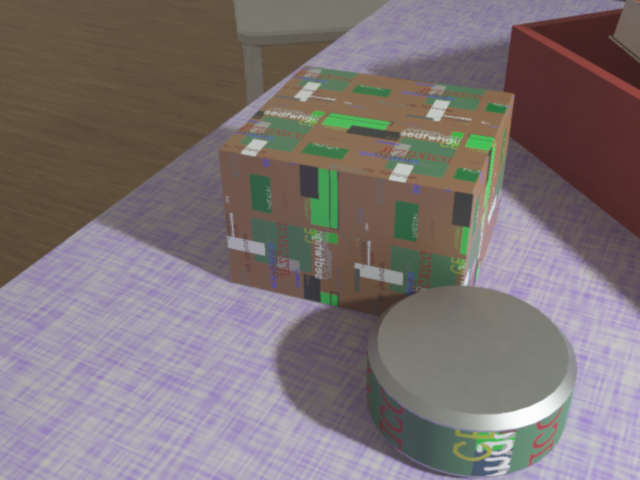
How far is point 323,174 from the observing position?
1.139 feet

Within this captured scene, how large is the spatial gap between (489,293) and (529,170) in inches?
7.23

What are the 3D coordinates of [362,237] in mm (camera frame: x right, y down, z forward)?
(20, -1, 359)

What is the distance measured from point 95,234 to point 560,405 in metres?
0.279

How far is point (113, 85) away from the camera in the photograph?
2.464m

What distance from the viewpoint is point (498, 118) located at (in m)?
0.382

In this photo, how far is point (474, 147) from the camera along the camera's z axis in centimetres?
35.7

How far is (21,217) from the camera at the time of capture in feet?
6.004

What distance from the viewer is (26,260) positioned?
1686mm

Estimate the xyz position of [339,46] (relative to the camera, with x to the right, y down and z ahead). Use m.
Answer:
(0.017, -0.173, 0.687)

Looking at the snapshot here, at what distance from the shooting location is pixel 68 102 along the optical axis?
2.363m

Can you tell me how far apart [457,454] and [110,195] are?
67.89 inches

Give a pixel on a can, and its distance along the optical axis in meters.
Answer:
[469, 380], 0.297 meters

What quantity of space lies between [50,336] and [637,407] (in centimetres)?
27.3

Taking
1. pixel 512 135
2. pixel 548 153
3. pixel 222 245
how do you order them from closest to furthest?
pixel 222 245
pixel 548 153
pixel 512 135

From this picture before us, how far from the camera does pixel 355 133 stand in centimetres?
37.1

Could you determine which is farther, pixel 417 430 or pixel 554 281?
pixel 554 281

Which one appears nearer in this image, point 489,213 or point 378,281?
point 378,281
